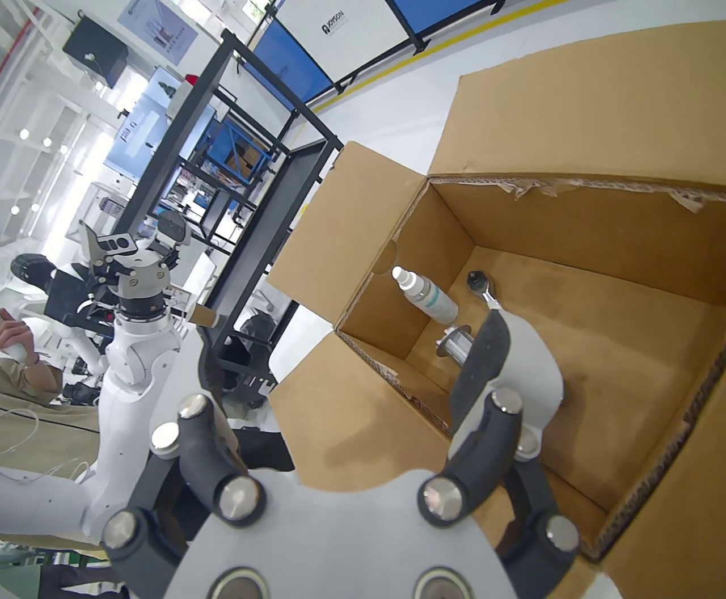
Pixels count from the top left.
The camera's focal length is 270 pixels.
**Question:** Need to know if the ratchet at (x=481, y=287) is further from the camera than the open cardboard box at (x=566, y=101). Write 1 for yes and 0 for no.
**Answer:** 1

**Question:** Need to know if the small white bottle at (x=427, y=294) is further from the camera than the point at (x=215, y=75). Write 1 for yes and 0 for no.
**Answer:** 0

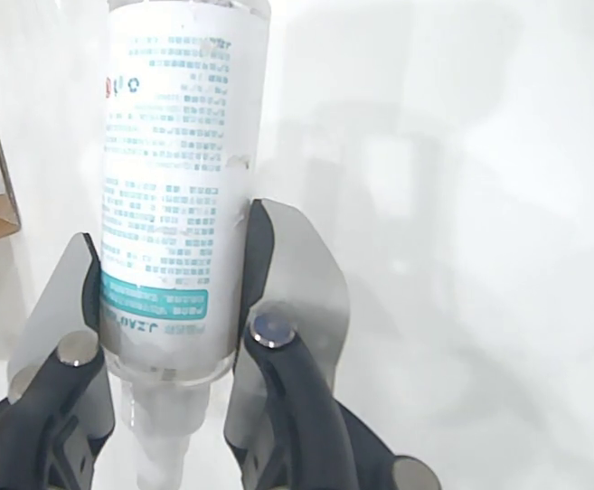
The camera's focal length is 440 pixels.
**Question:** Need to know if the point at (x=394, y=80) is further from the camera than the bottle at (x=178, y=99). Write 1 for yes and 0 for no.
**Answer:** 1

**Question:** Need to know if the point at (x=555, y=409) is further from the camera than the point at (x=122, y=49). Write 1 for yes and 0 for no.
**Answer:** 1

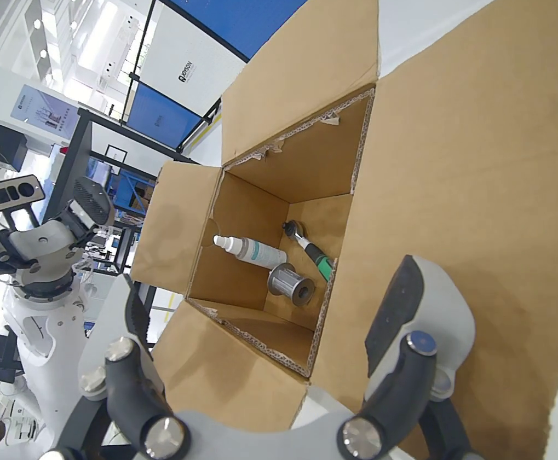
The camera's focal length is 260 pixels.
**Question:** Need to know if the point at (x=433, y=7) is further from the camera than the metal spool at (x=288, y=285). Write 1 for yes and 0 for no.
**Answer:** 1

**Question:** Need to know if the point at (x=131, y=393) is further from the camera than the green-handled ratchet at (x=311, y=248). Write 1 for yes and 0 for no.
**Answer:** 0

